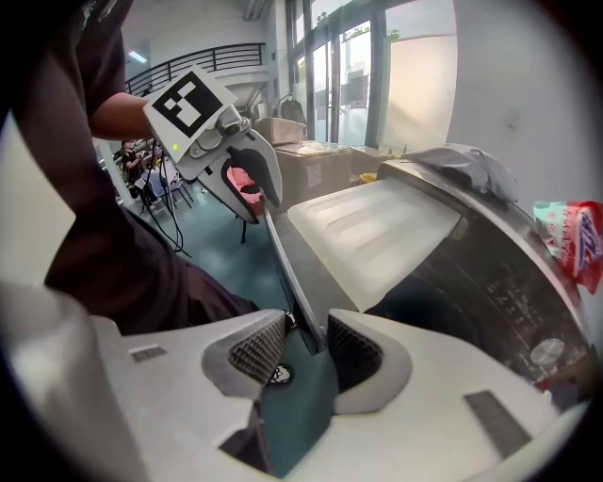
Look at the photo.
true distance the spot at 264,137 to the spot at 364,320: 81.6 centimetres
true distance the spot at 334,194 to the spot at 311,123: 292.1 centimetres
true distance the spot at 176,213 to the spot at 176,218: 21.0 centimetres
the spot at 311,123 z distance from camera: 224.9 centimetres
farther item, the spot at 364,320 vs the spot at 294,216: the spot at 294,216
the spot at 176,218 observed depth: 163.4 centimetres
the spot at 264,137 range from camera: 61.0 centimetres
